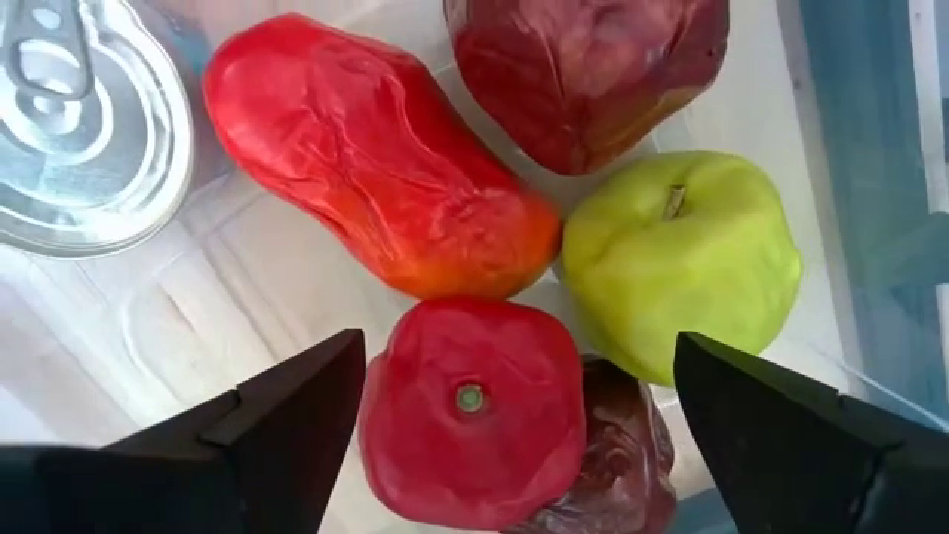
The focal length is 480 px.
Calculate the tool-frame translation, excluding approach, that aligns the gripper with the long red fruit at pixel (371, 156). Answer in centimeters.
4 centimeters left and 4 centimeters up
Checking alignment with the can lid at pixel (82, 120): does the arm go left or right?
left
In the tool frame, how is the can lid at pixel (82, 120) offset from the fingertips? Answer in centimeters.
12 centimeters left, 5 centimeters up and 4 centimeters forward
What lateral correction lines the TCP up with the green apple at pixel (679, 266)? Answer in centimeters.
4 centimeters right
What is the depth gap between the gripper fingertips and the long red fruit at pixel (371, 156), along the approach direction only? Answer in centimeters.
about 4 centimeters
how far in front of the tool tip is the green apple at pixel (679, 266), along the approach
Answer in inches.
about 1 inch
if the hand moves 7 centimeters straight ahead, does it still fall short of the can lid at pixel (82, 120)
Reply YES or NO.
NO
